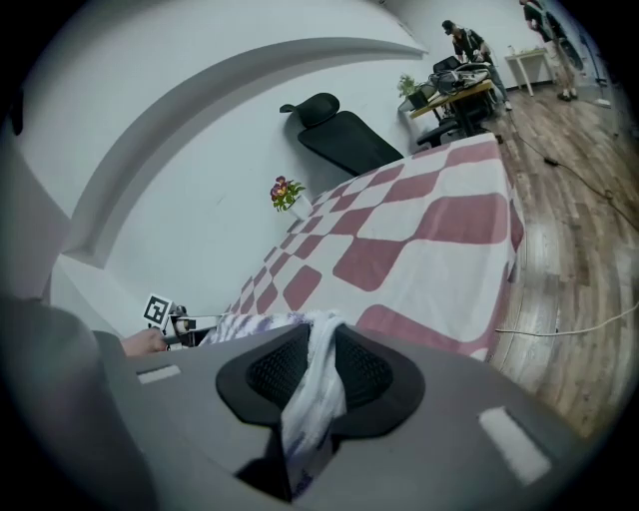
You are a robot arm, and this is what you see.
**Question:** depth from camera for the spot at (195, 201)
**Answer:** 46.7 cm

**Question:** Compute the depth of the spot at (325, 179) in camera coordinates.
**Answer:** 71.4 cm

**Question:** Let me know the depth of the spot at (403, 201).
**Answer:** 18.7 cm

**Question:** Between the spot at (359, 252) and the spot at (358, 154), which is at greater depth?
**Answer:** the spot at (358, 154)

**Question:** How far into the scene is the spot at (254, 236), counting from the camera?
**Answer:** 59.0 cm

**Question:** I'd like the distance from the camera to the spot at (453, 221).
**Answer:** 11.2 cm

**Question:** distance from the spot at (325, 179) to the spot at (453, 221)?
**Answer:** 69.8 cm

